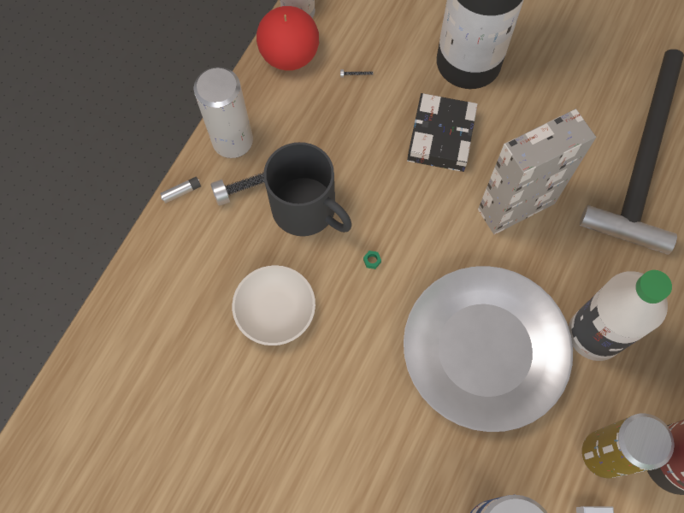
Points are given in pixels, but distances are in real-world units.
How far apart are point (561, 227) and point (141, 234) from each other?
1.710 ft

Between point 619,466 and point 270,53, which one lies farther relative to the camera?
point 270,53

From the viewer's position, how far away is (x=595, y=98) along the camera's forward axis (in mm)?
1025

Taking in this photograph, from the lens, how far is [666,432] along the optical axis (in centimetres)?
74.8

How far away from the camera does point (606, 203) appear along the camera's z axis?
974 mm

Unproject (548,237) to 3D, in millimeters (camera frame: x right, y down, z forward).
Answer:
(255, -24, 960)

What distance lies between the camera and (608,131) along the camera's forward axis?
3.309ft

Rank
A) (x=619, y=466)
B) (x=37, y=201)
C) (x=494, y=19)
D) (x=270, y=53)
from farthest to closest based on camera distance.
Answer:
(x=37, y=201), (x=270, y=53), (x=494, y=19), (x=619, y=466)

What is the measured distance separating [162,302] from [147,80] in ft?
3.341

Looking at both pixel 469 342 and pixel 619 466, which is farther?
pixel 469 342

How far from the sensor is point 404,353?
2.921 ft

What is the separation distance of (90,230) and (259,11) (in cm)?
66.4

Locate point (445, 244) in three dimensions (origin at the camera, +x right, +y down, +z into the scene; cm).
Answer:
(12.7, -1.4, 95.7)

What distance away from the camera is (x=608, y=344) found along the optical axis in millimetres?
840

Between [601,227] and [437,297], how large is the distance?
0.722ft

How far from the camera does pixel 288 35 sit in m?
0.977

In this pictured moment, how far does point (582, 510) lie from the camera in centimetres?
82.8

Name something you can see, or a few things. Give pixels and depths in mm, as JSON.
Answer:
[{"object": "can", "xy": [224, 111], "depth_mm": 887}, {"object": "mug", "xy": [303, 184], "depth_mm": 982}]
